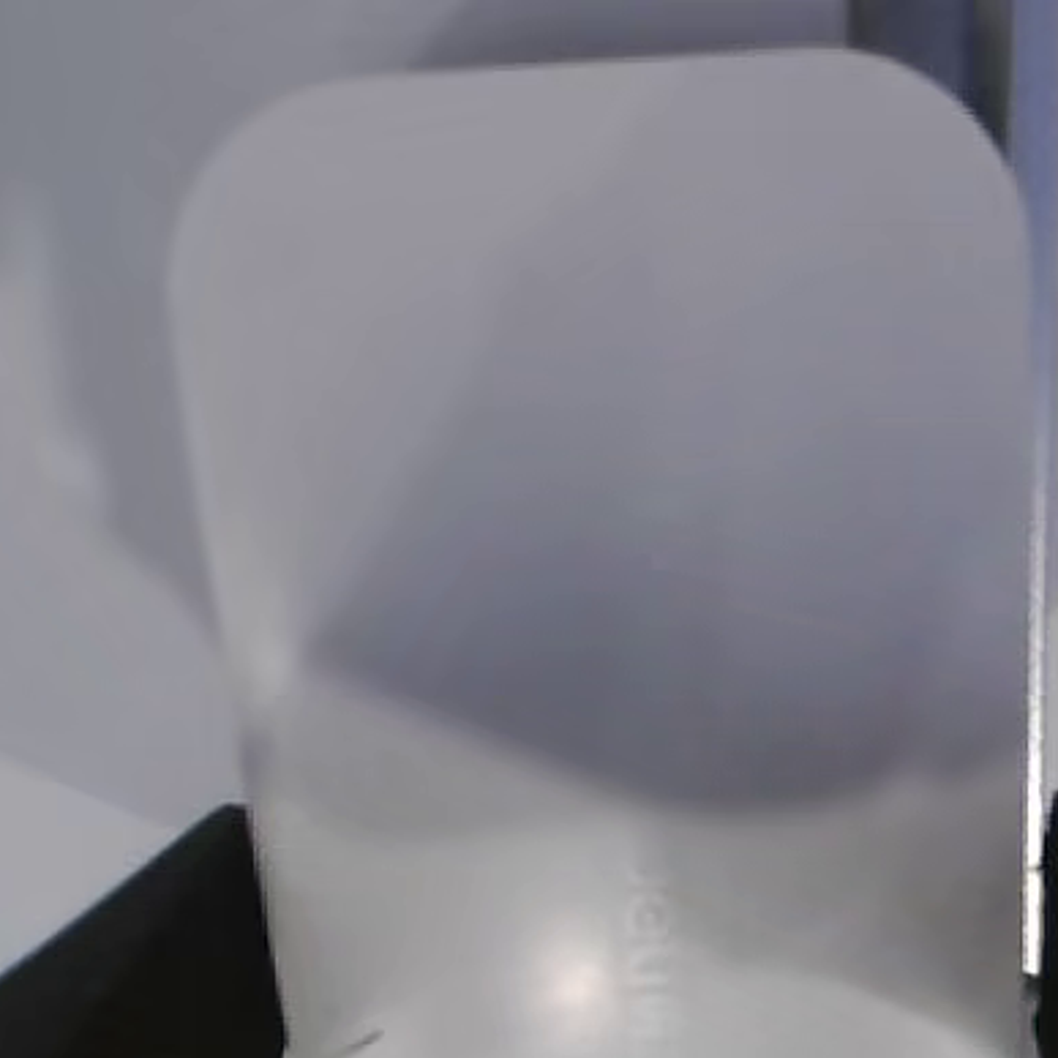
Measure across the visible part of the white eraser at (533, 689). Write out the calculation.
Actual span ≈ 6.1 cm
Edge pixels: (242, 700), (1024, 673)
Apparent span = √((1024 − 242)² + (700 − 673)²) = 782 px
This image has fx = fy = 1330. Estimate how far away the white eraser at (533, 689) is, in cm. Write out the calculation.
Distance = focal length × actual span ÷ apparent span = 1330 × 6.1 ÷ 782 = 10.4 cm
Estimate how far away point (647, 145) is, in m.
0.095
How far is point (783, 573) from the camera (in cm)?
10.2
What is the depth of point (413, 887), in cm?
10.8
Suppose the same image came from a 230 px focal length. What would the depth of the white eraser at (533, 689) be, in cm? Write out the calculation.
Distance = focal length × actual span ÷ apparent span = 230 × 6.1 ÷ 782 = 1.8 cm
